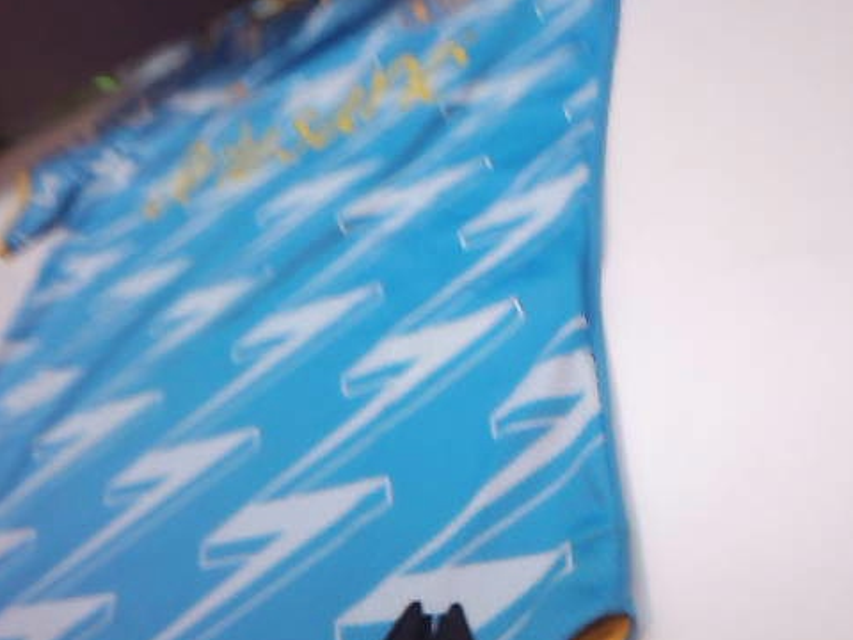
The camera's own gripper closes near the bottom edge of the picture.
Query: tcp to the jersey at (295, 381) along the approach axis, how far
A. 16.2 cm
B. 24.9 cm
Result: B. 24.9 cm
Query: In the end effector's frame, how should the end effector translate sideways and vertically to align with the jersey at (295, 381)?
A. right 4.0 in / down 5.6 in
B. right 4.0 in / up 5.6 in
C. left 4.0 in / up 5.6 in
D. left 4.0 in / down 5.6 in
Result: D. left 4.0 in / down 5.6 in
